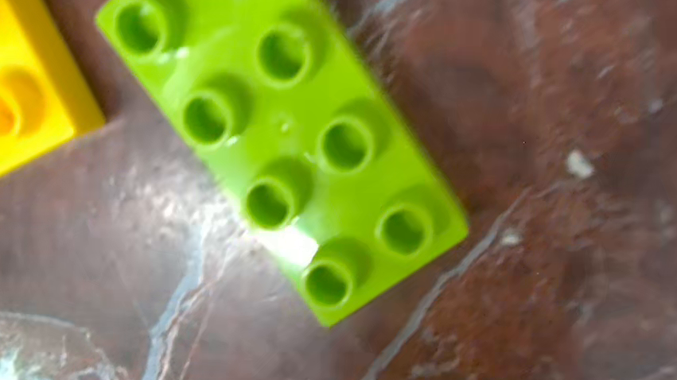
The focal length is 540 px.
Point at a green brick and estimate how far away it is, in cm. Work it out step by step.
Location: (223, 29)
Endpoints: (203, 161), (356, 54)
Size in pixels = sqrt((356 - 203)^2 + (161 - 54)^2) = 187 px
Real size ≈ 3.1 cm
Depth = focal length * real size / size in pixels = 540 * 3.1 / 187 = 9.0 cm
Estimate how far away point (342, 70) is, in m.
0.086
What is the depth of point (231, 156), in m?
0.091
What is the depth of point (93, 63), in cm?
10.0
